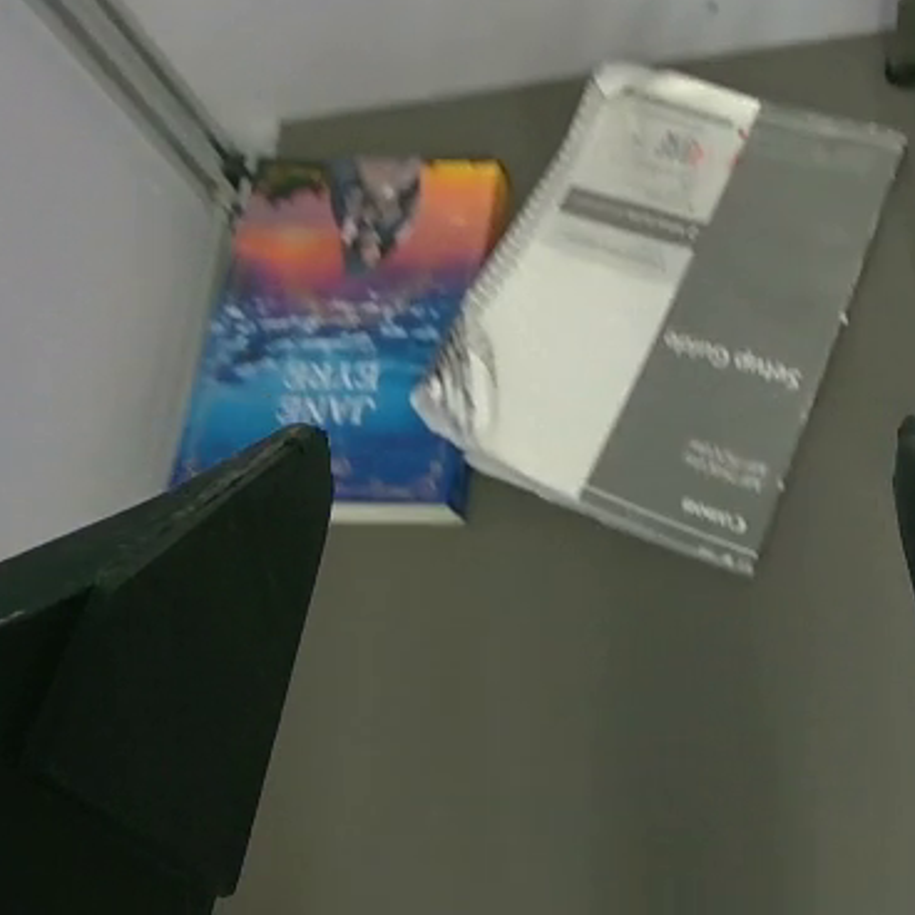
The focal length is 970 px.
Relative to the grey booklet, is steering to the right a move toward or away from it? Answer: toward
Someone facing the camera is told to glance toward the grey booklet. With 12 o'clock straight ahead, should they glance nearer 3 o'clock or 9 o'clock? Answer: 9 o'clock
